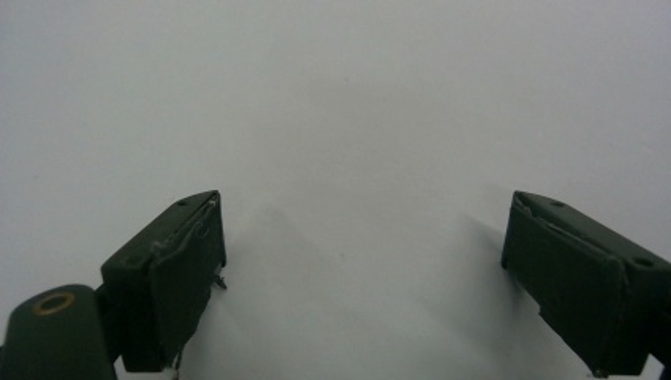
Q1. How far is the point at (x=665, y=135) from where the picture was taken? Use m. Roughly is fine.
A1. Roughly 0.13 meters.

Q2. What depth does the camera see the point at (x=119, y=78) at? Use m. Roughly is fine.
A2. 0.14 meters.

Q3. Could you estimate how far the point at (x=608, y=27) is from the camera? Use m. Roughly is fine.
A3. 0.15 meters or so.

